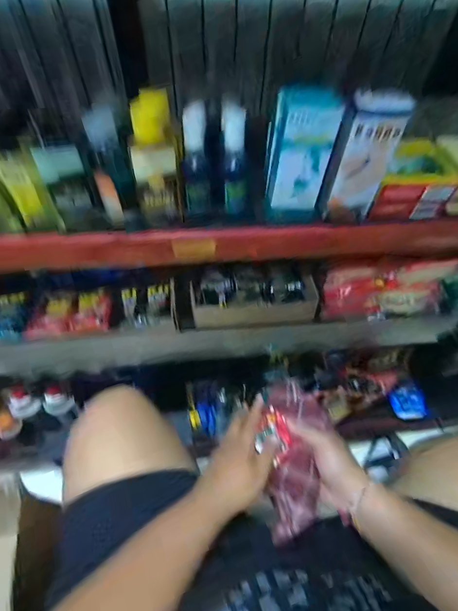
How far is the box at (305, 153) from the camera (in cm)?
33.3
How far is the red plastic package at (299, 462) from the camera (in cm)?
45.5
